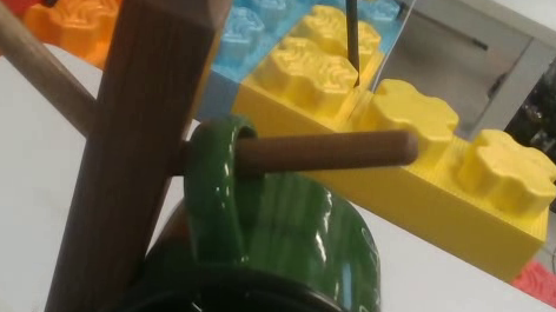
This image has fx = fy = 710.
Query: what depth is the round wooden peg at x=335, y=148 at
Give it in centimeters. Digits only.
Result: 16
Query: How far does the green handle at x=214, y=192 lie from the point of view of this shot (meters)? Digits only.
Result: 0.16
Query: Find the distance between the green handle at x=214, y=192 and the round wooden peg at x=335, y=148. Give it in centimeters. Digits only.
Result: 3
